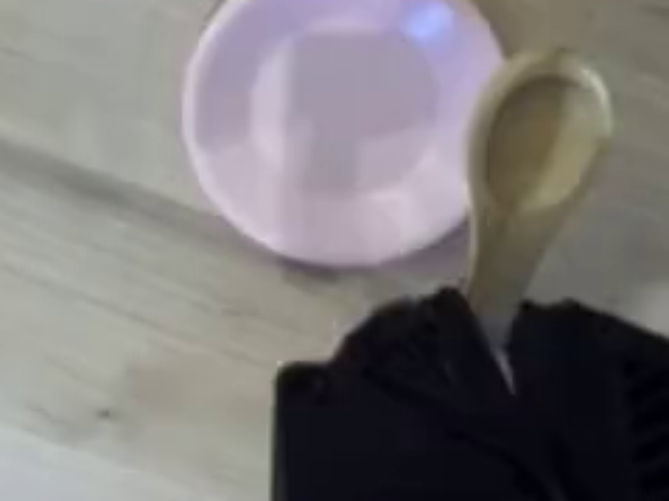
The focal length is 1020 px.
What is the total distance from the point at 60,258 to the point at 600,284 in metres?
0.148

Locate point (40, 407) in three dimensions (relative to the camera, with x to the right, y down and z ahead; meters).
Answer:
(-0.089, 0.047, 0.303)

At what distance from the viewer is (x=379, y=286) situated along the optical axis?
28.2 centimetres

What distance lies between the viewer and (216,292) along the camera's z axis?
0.932 feet

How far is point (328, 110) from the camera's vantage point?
255 millimetres

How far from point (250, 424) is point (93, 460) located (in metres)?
0.052

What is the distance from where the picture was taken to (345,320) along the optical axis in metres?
0.287

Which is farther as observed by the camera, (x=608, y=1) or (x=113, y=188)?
(x=113, y=188)

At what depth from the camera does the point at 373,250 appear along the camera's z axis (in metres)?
0.265

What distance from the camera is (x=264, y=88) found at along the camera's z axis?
0.826 ft

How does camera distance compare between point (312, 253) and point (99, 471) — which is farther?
point (99, 471)

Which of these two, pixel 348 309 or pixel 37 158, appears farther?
pixel 348 309

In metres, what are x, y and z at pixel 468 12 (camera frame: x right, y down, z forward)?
(0.030, -0.055, 0.237)

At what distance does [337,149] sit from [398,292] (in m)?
0.047

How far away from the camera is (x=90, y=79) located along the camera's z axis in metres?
0.255

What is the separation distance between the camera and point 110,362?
0.295m

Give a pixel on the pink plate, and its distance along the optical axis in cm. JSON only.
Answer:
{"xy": [323, 104], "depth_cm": 25.4}

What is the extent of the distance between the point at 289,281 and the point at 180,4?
8.1 centimetres

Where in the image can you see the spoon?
(524,169)
